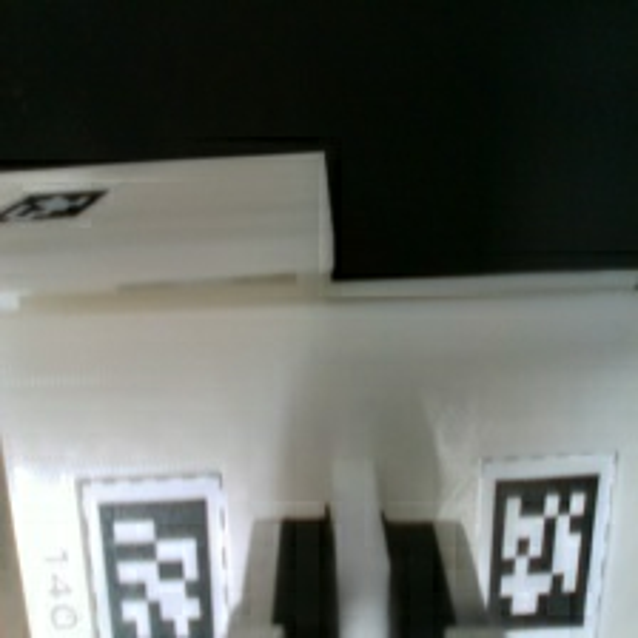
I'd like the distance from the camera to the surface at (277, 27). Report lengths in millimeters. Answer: 122
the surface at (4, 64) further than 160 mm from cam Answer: no
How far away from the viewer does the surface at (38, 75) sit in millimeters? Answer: 122
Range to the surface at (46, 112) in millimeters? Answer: 124
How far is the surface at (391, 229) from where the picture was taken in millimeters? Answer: 133
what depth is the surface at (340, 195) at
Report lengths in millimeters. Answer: 131
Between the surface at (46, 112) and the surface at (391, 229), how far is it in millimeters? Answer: 98
